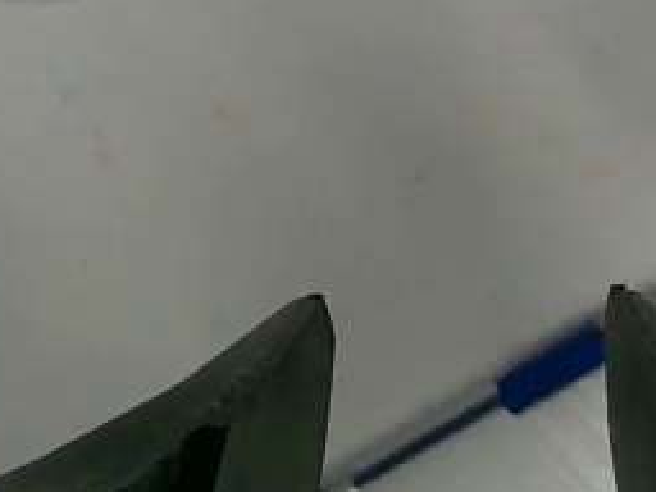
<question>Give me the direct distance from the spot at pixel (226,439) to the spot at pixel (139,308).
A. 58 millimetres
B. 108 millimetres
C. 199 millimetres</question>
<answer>C</answer>
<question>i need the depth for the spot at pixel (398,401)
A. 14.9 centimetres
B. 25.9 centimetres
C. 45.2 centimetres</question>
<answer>B</answer>
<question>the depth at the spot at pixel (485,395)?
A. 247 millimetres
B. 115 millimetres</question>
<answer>A</answer>
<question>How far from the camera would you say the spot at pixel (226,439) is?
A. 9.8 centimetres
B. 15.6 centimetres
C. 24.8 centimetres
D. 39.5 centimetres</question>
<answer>A</answer>
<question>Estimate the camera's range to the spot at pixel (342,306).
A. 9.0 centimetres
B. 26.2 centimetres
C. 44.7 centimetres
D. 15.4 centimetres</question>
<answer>B</answer>
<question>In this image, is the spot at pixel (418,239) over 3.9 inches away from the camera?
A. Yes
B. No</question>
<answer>A</answer>
